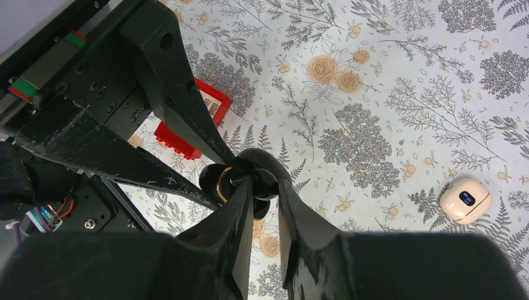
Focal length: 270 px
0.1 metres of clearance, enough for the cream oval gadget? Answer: yes
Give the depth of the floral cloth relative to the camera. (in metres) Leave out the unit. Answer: 0.364
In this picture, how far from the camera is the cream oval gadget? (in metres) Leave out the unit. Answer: 0.321
